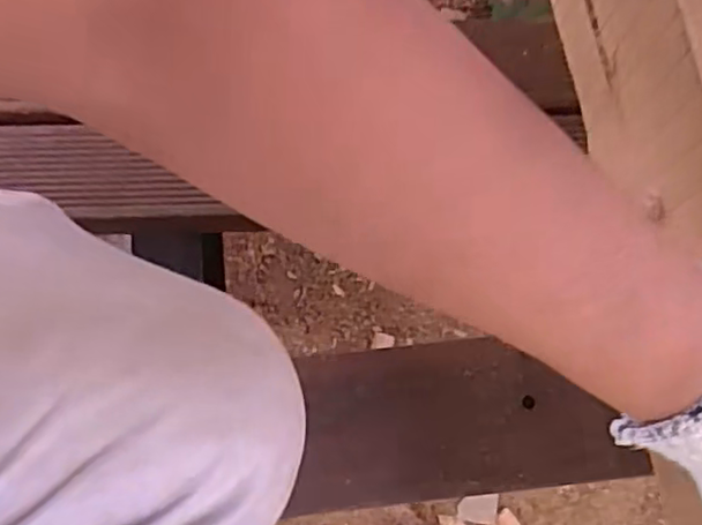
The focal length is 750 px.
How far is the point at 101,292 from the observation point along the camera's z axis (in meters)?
0.32

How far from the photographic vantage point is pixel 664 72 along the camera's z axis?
1.117ft

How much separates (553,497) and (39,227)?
1189mm

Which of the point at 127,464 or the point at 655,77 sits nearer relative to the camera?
the point at 127,464

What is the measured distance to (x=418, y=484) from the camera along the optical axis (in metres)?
0.42

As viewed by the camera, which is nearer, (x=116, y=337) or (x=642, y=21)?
(x=116, y=337)

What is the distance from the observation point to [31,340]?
297mm

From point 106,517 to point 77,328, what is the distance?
7.4 centimetres

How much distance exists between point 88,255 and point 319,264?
3.518 ft

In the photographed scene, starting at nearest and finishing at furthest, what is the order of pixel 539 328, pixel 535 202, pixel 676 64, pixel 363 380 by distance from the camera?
pixel 535 202
pixel 539 328
pixel 676 64
pixel 363 380

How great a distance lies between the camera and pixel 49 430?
285 millimetres

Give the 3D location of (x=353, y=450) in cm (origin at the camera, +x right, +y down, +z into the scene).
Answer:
(0.2, 10.8, 42.8)

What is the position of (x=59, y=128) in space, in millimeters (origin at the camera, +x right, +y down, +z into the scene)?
(-197, -90, 511)

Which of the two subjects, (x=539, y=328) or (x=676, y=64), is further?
(x=676, y=64)

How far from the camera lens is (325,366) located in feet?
1.41

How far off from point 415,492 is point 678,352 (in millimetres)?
232

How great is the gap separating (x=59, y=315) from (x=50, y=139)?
0.25 metres

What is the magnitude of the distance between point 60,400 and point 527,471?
26.1 cm

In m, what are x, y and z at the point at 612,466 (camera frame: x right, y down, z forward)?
(0.149, 0.117, 0.428)

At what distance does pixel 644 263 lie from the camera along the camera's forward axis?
0.23m

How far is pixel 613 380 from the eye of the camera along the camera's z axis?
9.47 inches

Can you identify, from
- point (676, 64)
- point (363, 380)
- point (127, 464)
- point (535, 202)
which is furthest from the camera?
point (363, 380)

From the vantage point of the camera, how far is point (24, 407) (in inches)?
11.30
